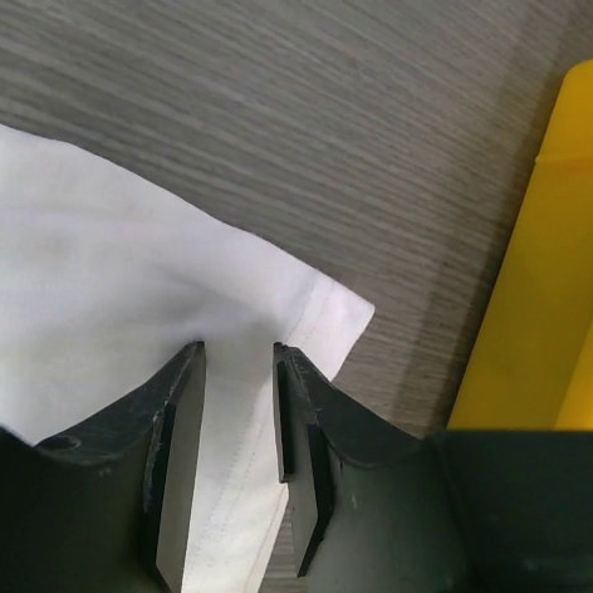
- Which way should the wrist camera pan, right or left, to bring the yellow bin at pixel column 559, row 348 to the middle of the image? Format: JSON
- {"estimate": "right"}
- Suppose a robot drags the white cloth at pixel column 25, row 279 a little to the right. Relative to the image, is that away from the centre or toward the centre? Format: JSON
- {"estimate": "toward the centre"}
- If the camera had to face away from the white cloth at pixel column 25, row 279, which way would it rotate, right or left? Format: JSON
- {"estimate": "right"}
